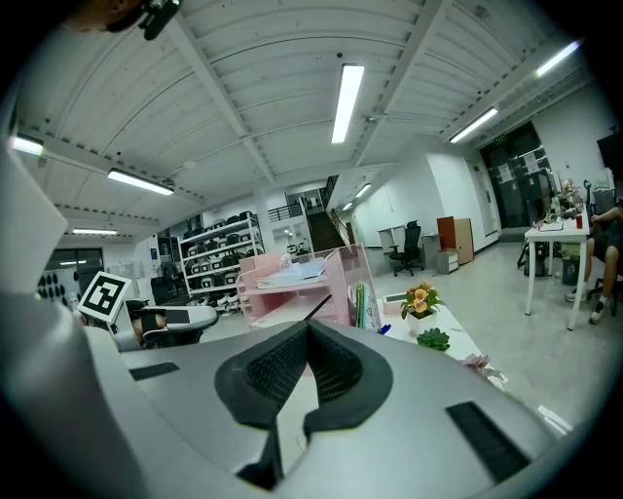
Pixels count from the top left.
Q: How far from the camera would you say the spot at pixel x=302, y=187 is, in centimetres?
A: 459
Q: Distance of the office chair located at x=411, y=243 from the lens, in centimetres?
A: 283
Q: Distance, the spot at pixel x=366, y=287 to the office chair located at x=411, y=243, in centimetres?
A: 320
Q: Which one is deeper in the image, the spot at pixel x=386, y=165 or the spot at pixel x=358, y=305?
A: spot at pixel x=386, y=165
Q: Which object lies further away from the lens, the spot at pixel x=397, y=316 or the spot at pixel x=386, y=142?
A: spot at pixel x=386, y=142
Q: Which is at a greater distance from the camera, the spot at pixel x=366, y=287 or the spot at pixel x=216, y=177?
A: spot at pixel x=216, y=177
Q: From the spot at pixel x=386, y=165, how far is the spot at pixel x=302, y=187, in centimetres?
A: 261
